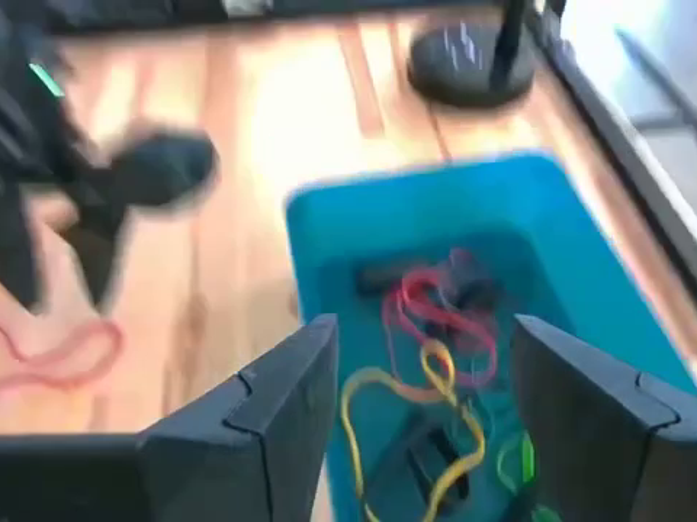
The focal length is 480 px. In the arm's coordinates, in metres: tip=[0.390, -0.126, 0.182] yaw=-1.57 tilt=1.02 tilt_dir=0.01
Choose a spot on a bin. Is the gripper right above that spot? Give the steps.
Bin: pixel (587, 231)
Where the gripper would land: (415, 500)
Error right in the picture ~ 0.111 m
Error up in the picture ~ 0.141 m
Picture right, in the arm's axes = (cos(yaw), sin(yaw)) = (cos(-1.57), sin(-1.57)) = (0.001, -1.000)
Picture up, in the arm's axes = (-sin(yaw), cos(yaw)) = (1.000, 0.001)
Move = error right * picture right + error up * picture up = 0.111 * (0.001, -1.000) + 0.141 * (1.000, 0.001) = (0.141, -0.111) m
Goal = tip + move = (0.390, -0.126) + (0.141, -0.111) = (0.531, -0.237) m
Length of the move = sqrt(0.141**2 + (-0.111)**2) = 0.179 m
Lined up (within 0.02 m)? 0.179 >= 0.02, so no
